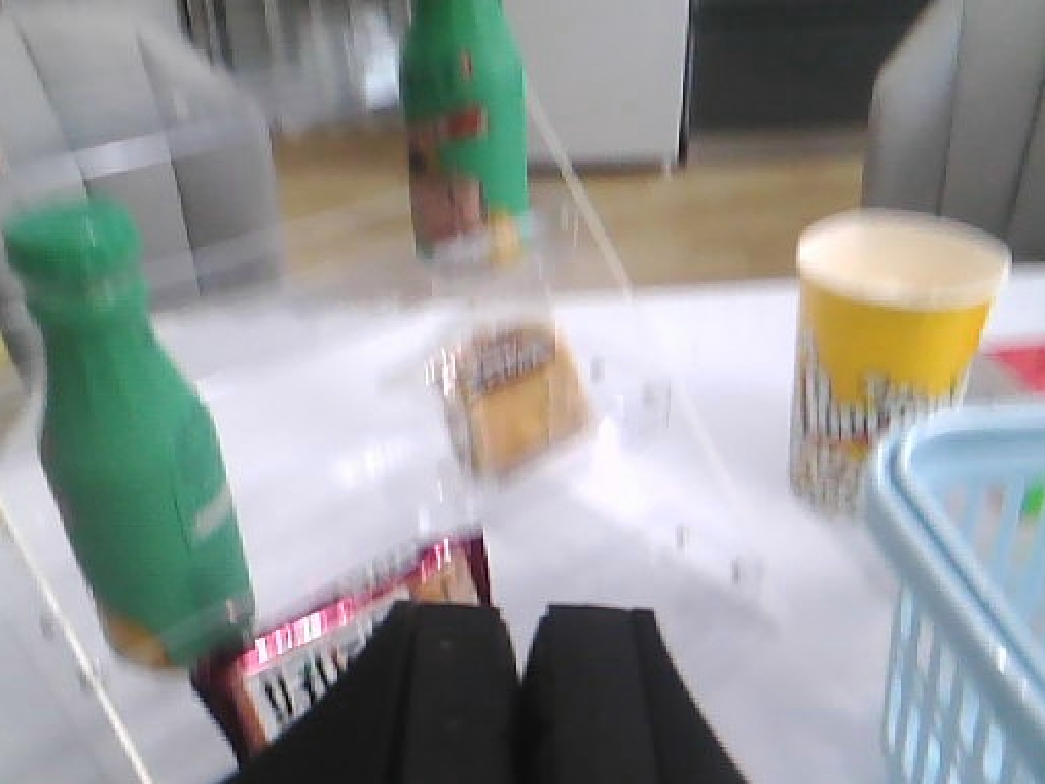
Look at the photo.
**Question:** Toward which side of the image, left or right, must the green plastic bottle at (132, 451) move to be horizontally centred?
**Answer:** right

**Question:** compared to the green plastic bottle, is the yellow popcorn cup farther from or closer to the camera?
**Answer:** farther

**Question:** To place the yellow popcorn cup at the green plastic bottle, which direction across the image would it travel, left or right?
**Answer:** left

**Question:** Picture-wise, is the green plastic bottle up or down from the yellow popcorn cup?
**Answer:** down

